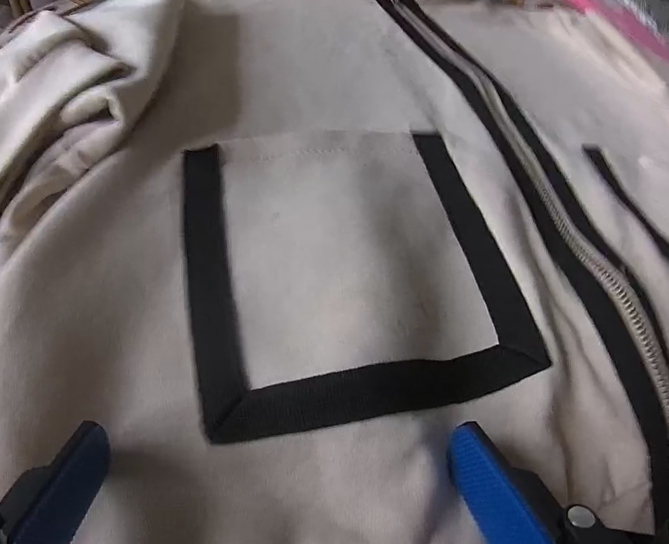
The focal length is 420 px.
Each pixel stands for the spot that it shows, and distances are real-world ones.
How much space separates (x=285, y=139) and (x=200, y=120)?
0.042 metres

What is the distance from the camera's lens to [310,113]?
0.186 metres

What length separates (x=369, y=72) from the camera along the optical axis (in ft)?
0.716

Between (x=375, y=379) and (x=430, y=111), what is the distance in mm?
150

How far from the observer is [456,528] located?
0.087 metres

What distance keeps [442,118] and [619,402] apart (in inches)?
6.04

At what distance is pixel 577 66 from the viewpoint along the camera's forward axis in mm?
294

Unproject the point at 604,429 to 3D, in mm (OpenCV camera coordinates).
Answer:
(92, 48, 109)

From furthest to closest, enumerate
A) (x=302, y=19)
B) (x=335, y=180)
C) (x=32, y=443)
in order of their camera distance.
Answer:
1. (x=302, y=19)
2. (x=335, y=180)
3. (x=32, y=443)

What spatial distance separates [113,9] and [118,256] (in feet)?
0.637

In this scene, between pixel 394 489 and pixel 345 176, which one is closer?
pixel 394 489

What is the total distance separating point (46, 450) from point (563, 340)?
0.544 feet

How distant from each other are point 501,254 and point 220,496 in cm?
12.4

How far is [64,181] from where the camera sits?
138mm

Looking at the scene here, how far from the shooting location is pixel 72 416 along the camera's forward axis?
0.308ft

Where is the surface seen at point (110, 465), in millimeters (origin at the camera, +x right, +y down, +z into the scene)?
(-59, 52, 91)

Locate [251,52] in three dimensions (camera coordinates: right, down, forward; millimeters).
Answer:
(-44, -132, 220)

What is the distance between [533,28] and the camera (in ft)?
1.083

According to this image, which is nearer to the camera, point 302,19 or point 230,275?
point 230,275

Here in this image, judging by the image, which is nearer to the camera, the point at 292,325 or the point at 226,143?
the point at 292,325

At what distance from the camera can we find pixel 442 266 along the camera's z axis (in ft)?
0.461

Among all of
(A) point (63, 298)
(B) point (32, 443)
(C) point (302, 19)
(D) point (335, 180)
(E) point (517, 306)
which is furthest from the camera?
(C) point (302, 19)

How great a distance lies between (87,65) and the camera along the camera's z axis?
152mm
